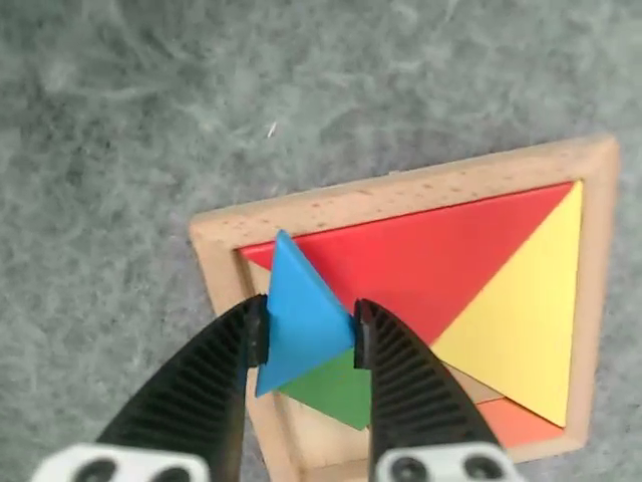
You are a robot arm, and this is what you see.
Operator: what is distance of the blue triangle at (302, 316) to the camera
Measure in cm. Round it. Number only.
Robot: 12
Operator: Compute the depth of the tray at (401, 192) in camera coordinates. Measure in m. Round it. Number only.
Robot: 0.14
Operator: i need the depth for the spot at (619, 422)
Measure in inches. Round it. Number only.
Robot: 8
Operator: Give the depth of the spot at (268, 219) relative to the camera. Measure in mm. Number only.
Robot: 138
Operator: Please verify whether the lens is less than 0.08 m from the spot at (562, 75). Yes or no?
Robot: No
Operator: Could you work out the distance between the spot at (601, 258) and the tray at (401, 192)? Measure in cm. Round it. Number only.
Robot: 8
